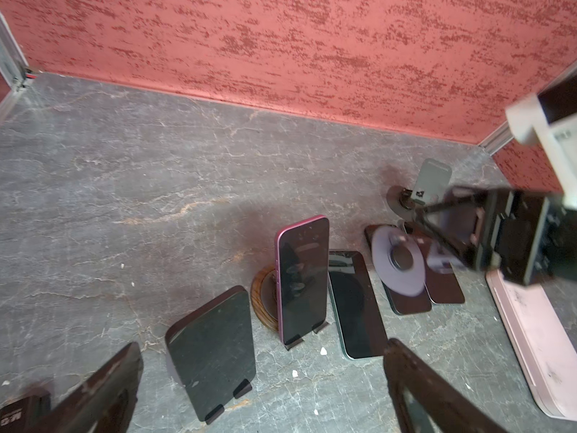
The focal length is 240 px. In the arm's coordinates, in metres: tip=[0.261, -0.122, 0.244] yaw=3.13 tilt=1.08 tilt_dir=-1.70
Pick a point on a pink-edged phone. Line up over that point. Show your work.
Pink-edged phone: pixel (303, 277)
Spot straight below the gripper: (221, 380)
Offset right in the picture ≈ 0.083 m
Offset up in the picture ≈ 0.091 m
Picture right, in the arm's axes = (cos(yaw), sin(yaw)) = (cos(3.13), sin(3.13)) = (-1.000, 0.012)
Picture up, in the arm's axes = (-sin(yaw), cos(yaw)) = (-0.012, -1.000)
Move = offset right × picture right + offset up × picture up = 0.083 × (-1.000, 0.012) + 0.091 × (-0.012, -1.000) = (-0.084, -0.090) m
Target = tip + move = (0.261, -0.122) + (-0.084, -0.090) = (0.177, -0.212) m
Distance to move = √((-0.084)² + (-0.090)²) = 0.123 m
Lined up already (within 0.02 m)? 0.123 ≥ 0.02, so no
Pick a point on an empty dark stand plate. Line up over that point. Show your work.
Empty dark stand plate: pixel (215, 348)
Spot straight below the gripper: (221, 380)
Offset right in the picture ≈ -0.010 m
Offset up in the picture ≈ 0.021 m
Picture right, in the arm's axes = (cos(yaw), sin(yaw)) = (cos(3.13), sin(3.13)) = (-1.000, 0.012)
Picture up, in the arm's axes = (-sin(yaw), cos(yaw)) = (-0.012, -1.000)
Move = offset right × picture right + offset up × picture up = -0.010 × (-1.000, 0.012) + 0.021 × (-0.012, -1.000) = (0.010, -0.021) m
Target = tip + move = (0.261, -0.122) + (0.010, -0.021) = (0.271, -0.143) m
Distance to move = √(0.010² + (-0.021)²) = 0.023 m
Lined up already (within 0.02 m)? 0.023 ≥ 0.02, so no
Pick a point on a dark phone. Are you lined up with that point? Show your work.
Dark phone: pixel (356, 303)
Spot straight below the gripper: (221, 380)
Offset right in the picture ≈ 0.196 m
Offset up in the picture ≈ 0.092 m
Picture right, in the arm's axes = (cos(yaw), sin(yaw)) = (cos(3.13), sin(3.13)) = (-1.000, 0.012)
Picture up, in the arm's axes = (-sin(yaw), cos(yaw)) = (-0.012, -1.000)
Move = offset right × picture right + offset up × picture up = 0.196 × (-1.000, 0.012) + 0.092 × (-0.012, -1.000) = (-0.197, -0.090) m
Target = tip + move = (0.261, -0.122) + (-0.197, -0.090) = (0.064, -0.212) m
Distance to move = √((-0.197)² + (-0.090)²) = 0.217 m
Lined up (within 0.02 m)? 0.217 ≥ 0.02, so no
